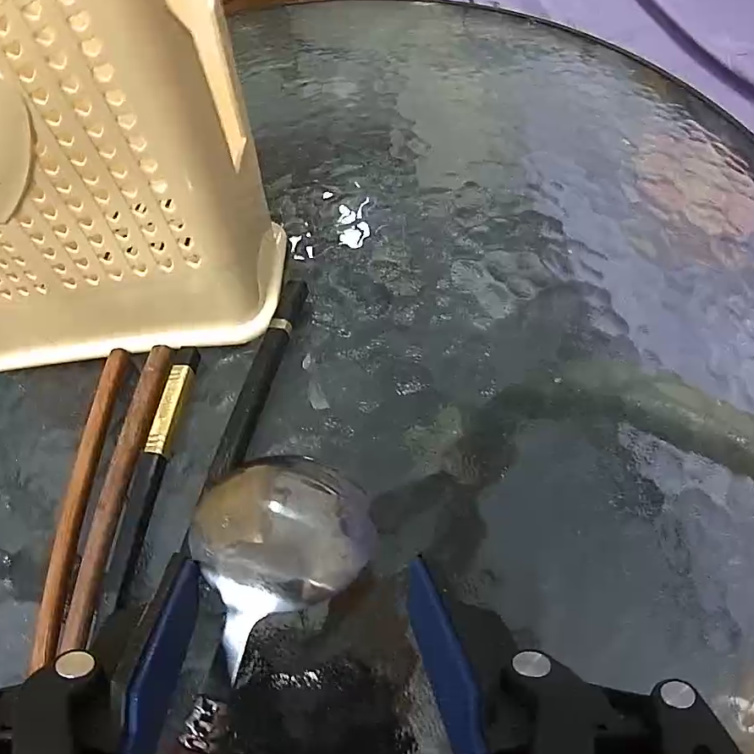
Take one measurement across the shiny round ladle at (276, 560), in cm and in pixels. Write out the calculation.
Actual span ≈ 3.6 cm
Edge pixels: (214, 486), (313, 605)
Span in pixels = √((313 − 214)² + (605 − 486)²) = 155 px
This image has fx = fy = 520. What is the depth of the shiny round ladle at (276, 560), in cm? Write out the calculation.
Depth = focal length × actual span / span in pixels = 520 × 3.6 / 155 = 12.1 cm
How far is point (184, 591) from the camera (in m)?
0.105
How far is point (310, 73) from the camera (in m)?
0.296
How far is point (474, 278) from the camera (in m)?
0.176
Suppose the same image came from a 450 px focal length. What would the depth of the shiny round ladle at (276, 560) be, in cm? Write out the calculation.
Depth = focal length × actual span / span in pixels = 450 × 3.6 / 155 = 10.5 cm
